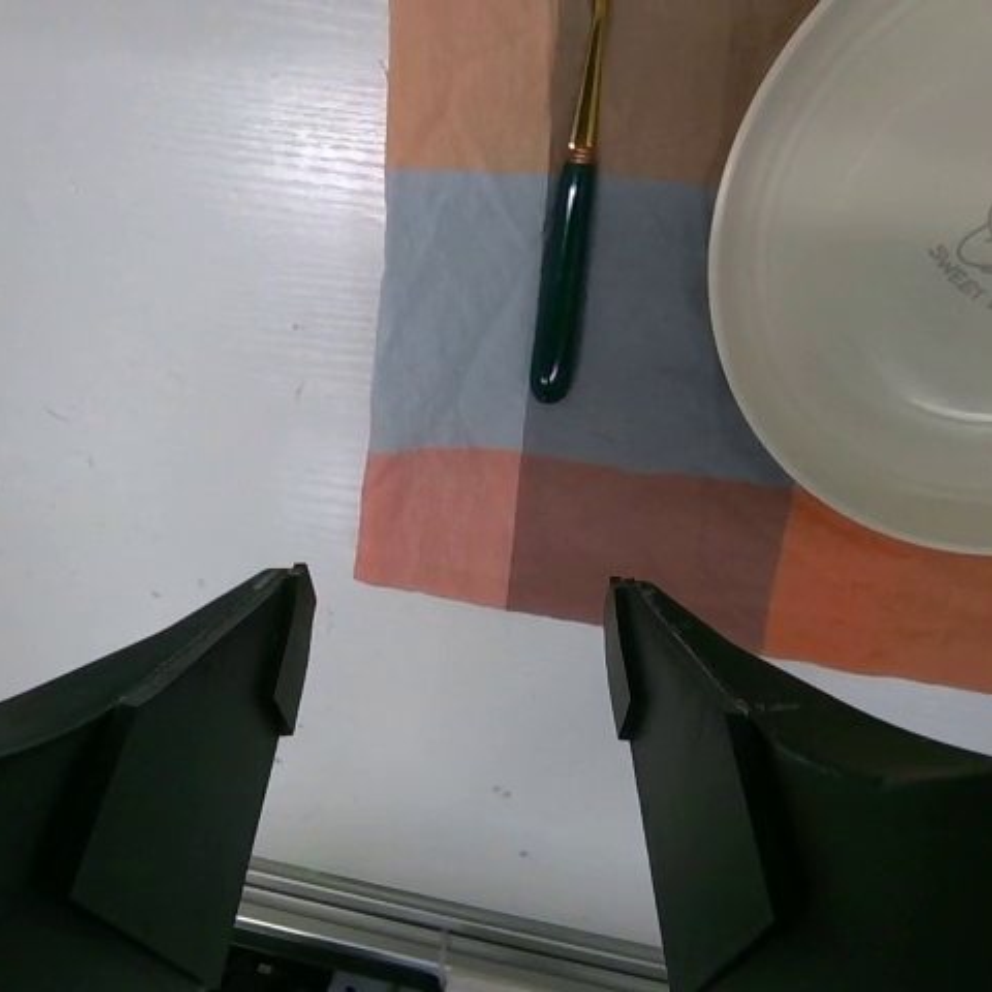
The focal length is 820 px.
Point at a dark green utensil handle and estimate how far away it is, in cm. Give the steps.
Position in the image: (561, 300)
Opposite edges: (550, 402), (576, 164)
Size in pixels = √((576 − 550)² + (402 − 164)²) = 239 px
Real size ≈ 8.2 cm
Depth = focal length × real size / size in pixels = 820 × 8.2 / 239 = 28.1 cm
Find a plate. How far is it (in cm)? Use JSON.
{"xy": [928, 236], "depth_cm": 25.4}
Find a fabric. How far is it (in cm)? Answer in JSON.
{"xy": [507, 501], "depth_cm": 32.1}
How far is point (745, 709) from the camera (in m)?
0.085
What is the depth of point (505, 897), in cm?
42.1
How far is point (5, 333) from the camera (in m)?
0.343
